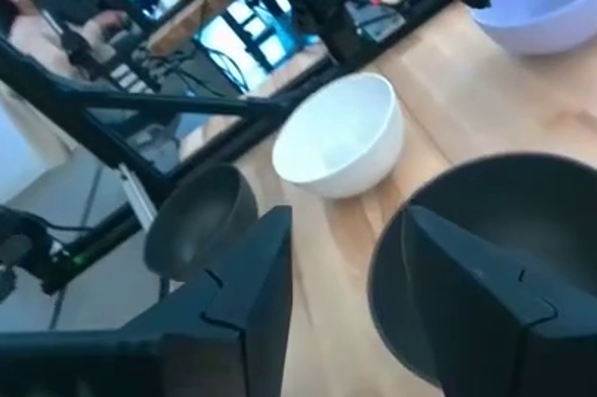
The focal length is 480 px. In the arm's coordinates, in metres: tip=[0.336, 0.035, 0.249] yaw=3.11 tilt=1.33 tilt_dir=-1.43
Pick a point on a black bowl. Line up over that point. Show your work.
Black bowl: pixel (531, 199)
Spot straight below the gripper: below the image
Error right in the image ≈ 0.028 m
Error up in the image ≈ 0.143 m
Image right, in the arm's axes = (cos(yaw), sin(yaw)) = (cos(3.11), sin(3.11)) = (-1.000, 0.032)
Image up, in the arm's axes = (-sin(yaw), cos(yaw)) = (-0.032, -1.000)
Move = error right × image right + error up × image up = 0.028 × (-1.000, 0.032) + 0.143 × (-0.032, -1.000) = (-0.033, -0.142) m
New position = tip + move = (0.336, 0.035) + (-0.033, -0.142) = (0.303, -0.107) m
Distance to move = √((-0.033)² + (-0.142)²) = 0.146 m
Lined up before the move (within 0.02 m)? 0.146 ≥ 0.02, so no
